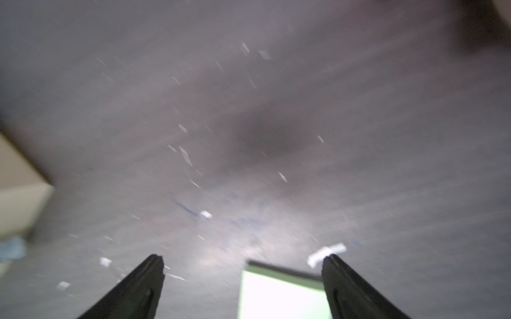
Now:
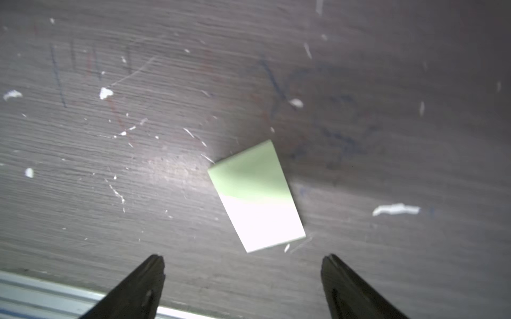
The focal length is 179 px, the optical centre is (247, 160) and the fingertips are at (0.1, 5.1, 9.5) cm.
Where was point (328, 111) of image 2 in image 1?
[226, 209]
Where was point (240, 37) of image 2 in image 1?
[155, 194]
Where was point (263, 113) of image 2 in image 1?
[191, 231]
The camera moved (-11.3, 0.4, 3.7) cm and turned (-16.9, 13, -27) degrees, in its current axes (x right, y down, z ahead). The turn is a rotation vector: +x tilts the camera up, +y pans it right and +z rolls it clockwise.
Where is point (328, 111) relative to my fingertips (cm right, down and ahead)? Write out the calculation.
In image 1: (226, 209)
Lens distortion: small
Corrected for the turn = (226, 209) rotated by (16.9, -13, 27) degrees = (177, 133)
Shift in x = 177 - 328 = -151 px
Pixels from centre = 177 - 247 = -70 px
Depth = (focal length * move right - pixels from centre * move ahead) / shift = (179 * (-11.3) - (-70) * 3.7) / (-151) = (-2022.7 - (-259)) / (-151) = -1763.7 / (-151) = 11.7 cm
Right of the camera ~ 5.3 cm
Down from the camera ~ -3.0 cm
From the fingertips = (right, down, depth) - fingertips = (5.3, -3.0, 11.7) - (0.1, 5.1, 9.5) = (5.2, -8.1, 2.2) cm
Is that point where the fingertips would close? no
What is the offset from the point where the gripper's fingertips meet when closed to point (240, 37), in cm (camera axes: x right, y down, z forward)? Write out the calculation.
In image 1: (155, 194)
Lens distortion: small
Corrected for the turn = (155, 194) rotated by (16.9, -13, 27) degrees = (100, 78)
Shift in x = 100 - 240 = -140 px
Pixels from centre = 100 - 247 = -147 px
Depth = (focal length * move right - pixels from centre * move ahead) / shift = (179 * (-11.3) - (-147) * 3.7) / (-140) = (-2022.7 - (-543.9)) / (-140) = -1478.8 / (-140) = 10.6 cm
Right of the camera ~ -0.4 cm
Down from the camera ~ -6.8 cm
From the fingertips = (right, down, depth) - fingertips = (-0.4, -6.8, 10.6) - (0.1, 5.1, 9.5) = (-0.5, -11.9, 1.1) cm
Is that point where the fingertips would close? no
